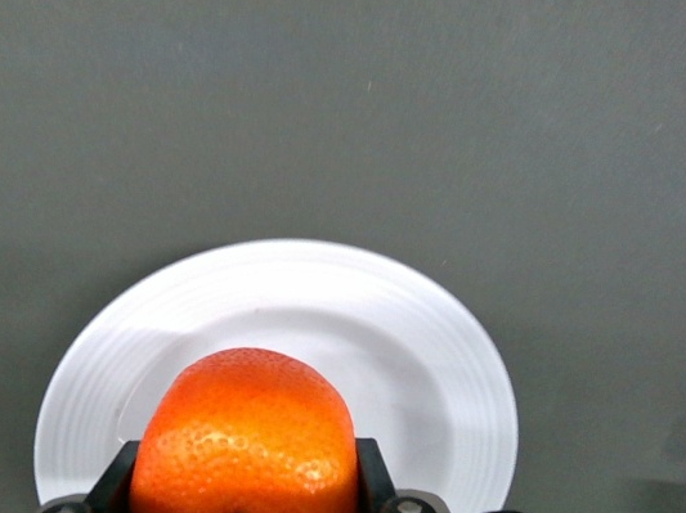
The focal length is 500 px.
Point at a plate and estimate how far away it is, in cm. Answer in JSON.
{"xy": [412, 360], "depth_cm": 22.6}
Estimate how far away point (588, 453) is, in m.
0.28
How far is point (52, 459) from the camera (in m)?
0.21
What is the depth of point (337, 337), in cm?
22.8
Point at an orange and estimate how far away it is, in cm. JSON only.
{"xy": [243, 485], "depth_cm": 12.1}
